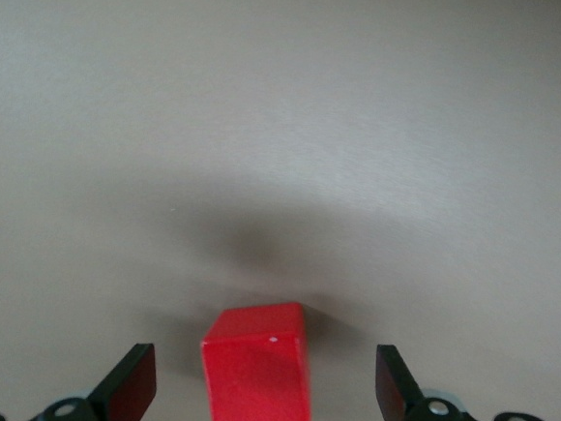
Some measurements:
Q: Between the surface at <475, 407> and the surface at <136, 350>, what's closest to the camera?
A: the surface at <136, 350>
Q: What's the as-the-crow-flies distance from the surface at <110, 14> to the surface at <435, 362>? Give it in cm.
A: around 28.9cm
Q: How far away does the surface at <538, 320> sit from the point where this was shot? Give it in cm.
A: around 22.1cm
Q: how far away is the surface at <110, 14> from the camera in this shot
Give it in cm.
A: around 22.5cm
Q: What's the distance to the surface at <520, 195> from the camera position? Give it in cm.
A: around 21.8cm
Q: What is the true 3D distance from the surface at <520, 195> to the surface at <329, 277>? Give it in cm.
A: around 12.4cm
